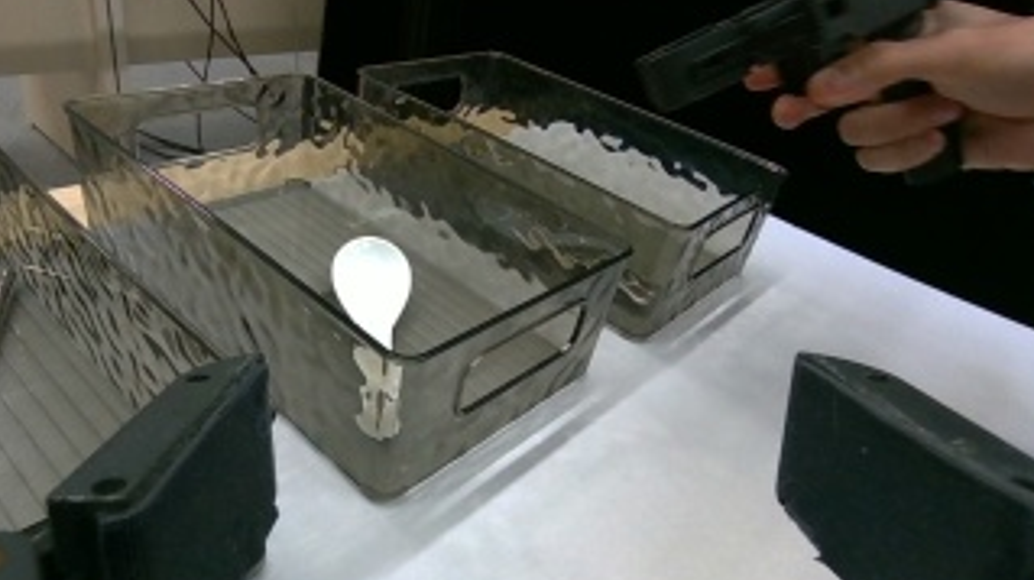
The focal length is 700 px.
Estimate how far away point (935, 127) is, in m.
0.320
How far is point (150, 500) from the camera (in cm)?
6.6
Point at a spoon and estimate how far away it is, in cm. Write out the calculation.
Location: (371, 270)
Edges: (331, 274), (408, 301)
Apparent size = sqrt((408 - 331)**2 + (301 - 274)**2) = 82 px
Physical size ~ 4.3 cm
Depth = focal length * physical size / apparent size = 700 * 4.3 / 82 = 36.7 cm
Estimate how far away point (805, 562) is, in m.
0.294
